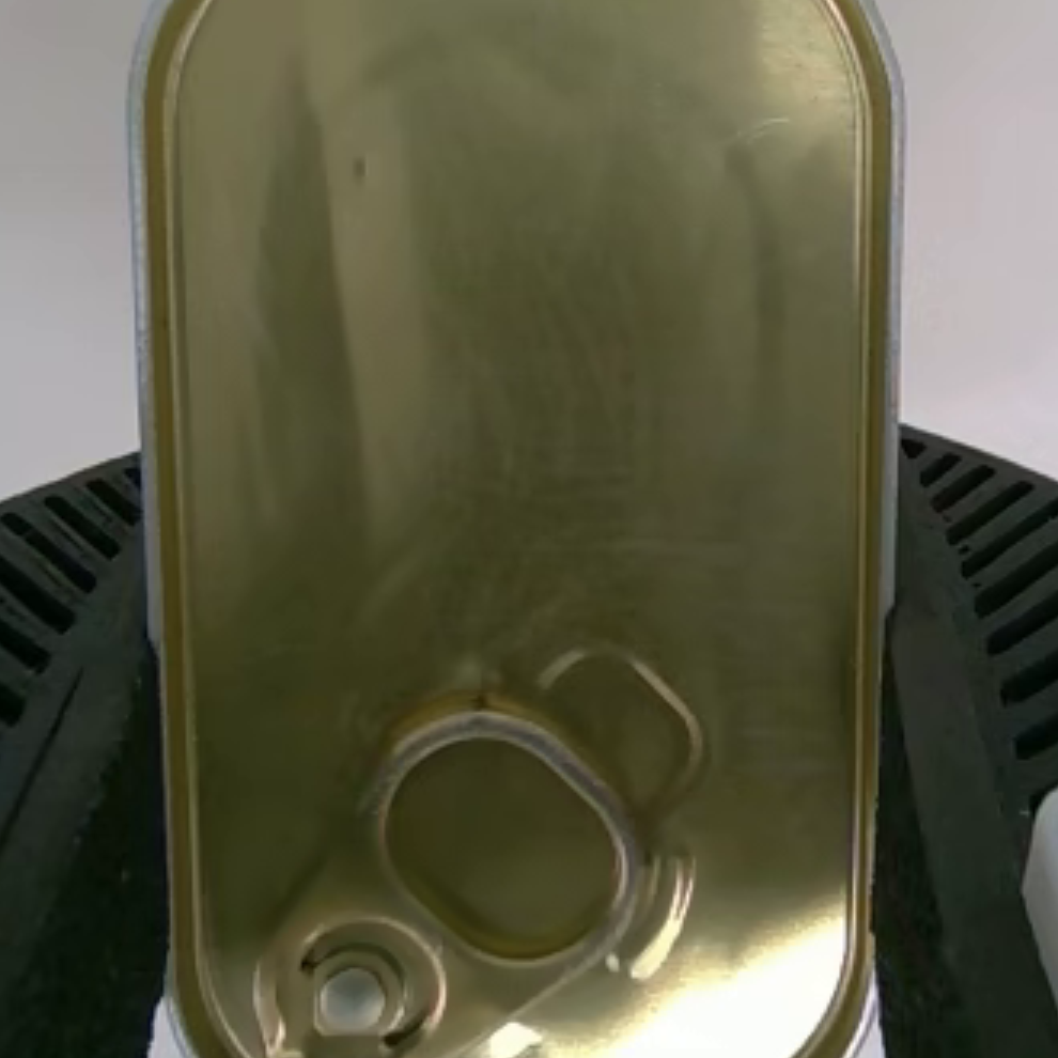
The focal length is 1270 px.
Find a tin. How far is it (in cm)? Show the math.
Pixel: (508, 351)
Edges: (145, 509), (892, 509)
Apparent span = 892 - 145 = 747 px
True span ≈ 5.2 cm
Distance from the camera = focal length × true span / apparent span = 1270 × 5.2 / 747 = 8.8 cm
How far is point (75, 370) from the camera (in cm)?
20.8
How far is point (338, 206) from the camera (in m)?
0.086
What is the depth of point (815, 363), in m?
0.089
